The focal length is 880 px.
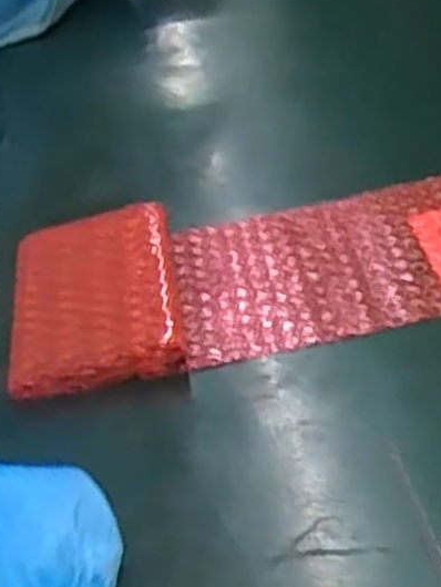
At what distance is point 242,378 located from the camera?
1.487 feet

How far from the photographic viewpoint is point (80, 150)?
3.177 ft

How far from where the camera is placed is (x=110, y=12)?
0.89 m

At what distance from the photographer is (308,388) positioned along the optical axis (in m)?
0.44

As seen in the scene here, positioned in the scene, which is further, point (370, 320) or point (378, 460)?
point (370, 320)

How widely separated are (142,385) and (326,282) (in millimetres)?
118

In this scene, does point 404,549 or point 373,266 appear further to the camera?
point 373,266

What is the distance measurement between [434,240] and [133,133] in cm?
50.8

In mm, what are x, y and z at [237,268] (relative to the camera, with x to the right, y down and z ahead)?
(10, -14, 510)

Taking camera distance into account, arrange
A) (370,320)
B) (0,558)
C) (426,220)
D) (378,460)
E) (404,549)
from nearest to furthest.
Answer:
(0,558) < (404,549) < (378,460) < (370,320) < (426,220)

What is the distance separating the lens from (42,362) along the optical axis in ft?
1.51

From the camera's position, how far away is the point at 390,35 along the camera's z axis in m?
0.78

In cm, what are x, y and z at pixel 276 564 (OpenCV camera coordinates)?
(2.4, 11.8, 37.1)

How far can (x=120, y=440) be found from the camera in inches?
17.17

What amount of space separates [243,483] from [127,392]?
0.09 metres

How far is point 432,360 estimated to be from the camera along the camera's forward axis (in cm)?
43.9

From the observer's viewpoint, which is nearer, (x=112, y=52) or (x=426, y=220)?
(x=426, y=220)

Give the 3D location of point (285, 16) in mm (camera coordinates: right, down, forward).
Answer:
(61, -257, 846)

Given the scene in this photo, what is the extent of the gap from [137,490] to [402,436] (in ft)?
0.42

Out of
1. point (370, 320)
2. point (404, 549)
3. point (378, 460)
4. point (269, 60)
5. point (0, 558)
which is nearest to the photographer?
point (0, 558)

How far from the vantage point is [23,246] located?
536 mm

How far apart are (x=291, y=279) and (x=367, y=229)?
0.06 metres

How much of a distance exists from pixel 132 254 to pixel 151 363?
0.08 metres
